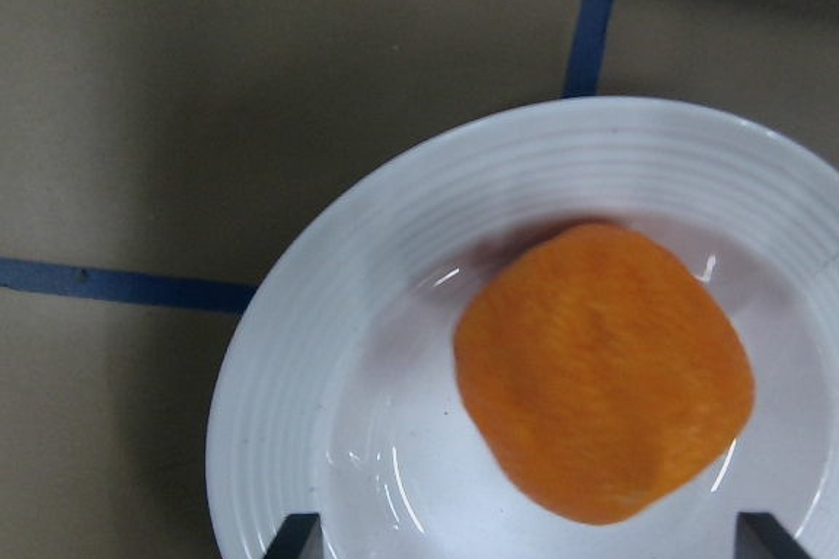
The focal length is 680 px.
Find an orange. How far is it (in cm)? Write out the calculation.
Pixel: (606, 382)
Edges: (514, 263), (684, 483)
Apparent span = √((684 - 514)² + (483 - 263)²) = 278 px
Real span ≈ 7.3 cm
Distance = focal length · real span / apparent span = 680 · 7.3 / 278 = 17.9 cm
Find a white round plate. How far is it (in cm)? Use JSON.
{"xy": [338, 418], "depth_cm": 19.9}
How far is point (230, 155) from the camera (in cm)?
19.6
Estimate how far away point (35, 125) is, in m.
0.19
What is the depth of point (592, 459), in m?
0.17
